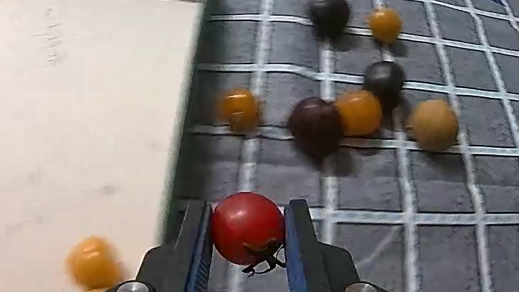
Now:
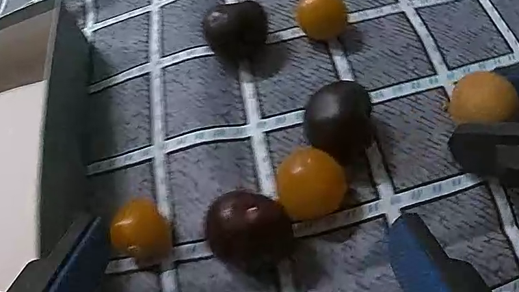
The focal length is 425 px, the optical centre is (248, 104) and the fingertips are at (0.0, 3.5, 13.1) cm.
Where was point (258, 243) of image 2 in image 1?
[321, 136]
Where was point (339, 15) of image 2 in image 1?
[396, 30]
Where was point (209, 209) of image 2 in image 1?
[295, 106]
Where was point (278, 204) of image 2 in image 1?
[339, 117]
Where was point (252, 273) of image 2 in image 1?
[310, 155]
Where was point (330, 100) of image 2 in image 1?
[383, 69]
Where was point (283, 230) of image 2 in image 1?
[336, 136]
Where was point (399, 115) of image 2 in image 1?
[417, 99]
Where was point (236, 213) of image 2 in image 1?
[317, 107]
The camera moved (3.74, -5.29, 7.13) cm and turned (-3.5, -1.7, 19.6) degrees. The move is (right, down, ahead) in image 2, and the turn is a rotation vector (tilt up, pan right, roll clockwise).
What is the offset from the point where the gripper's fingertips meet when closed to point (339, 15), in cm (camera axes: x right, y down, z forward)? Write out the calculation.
Same point in image 1: (396, 30)
Lens distortion: too large to triangulate
Depth by eye ≈ 16.6 cm
Right of the camera ≈ 3.7 cm
Down from the camera ≈ -3.6 cm
From the fingertips = (right, down, depth) − fingertips = (3.7, -3.6, 16.6) − (0.0, 3.5, 13.1) = (3.7, -7.1, 3.5) cm
Would the fingertips close on that exact spot? no
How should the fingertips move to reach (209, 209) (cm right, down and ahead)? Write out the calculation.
Same point in image 1: (295, 106)
Lens distortion: small
Without the rotation = (295, 106) rotated by (3.5, 1.7, -19.6) degrees = (301, 62)
Shift in y = 62 − 209 = -147 px
Pixels from centre = 62 − 104 = -42 px
Depth = (focal length × move down − pixels from centre × move ahead) / shift = (425 × (-5.29) − (-42) × 7.13) / (-147) = (-2248.25 − (-299.46)) / (-147) = -1948.79 / (-147) = 13.3 cm
Right of the camera = (x − centre x) × depth / focal length = (209 − 248) × 13.3 / 425 = -1.2 cm
Down from the camera = (y − centre y) × depth / focal length = (209 − 104) × 13.3 / 425 = 3.3 cm
From the fingertips = (right, down, depth) − fingertips = (-1.2, 3.3, 13.3) − (0.0, 3.5, 13.1) = (-1.2, -0.2, 0.2) cm
Would the fingertips close on that exact spot? yes
